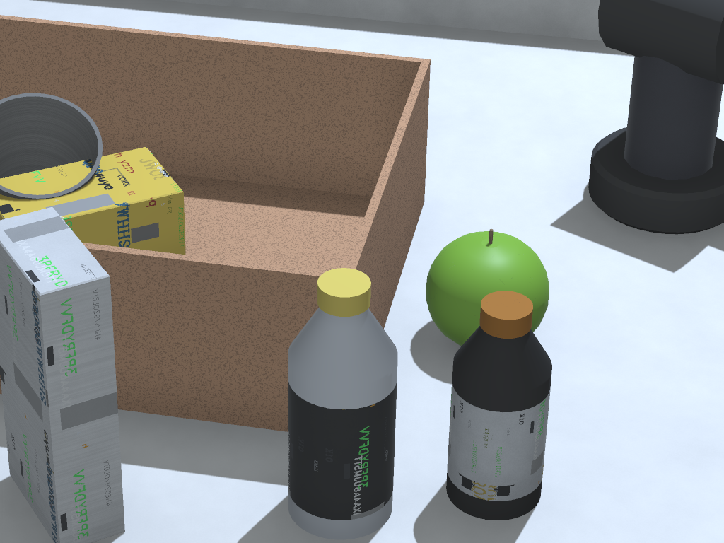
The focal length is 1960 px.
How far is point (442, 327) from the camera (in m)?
1.299
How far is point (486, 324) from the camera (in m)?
1.119
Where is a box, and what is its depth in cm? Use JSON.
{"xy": [59, 378], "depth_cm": 107.5}
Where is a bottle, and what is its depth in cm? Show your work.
Pixel: (341, 413)
Opposite edges: (288, 403), (396, 403)
Span in pixels = 396 - 288 = 108 px
Real span: about 6.2 cm
Depth = focal length * real span / span in pixels = 1960 * 6.2 / 108 = 112.5 cm
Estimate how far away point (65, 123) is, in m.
1.399
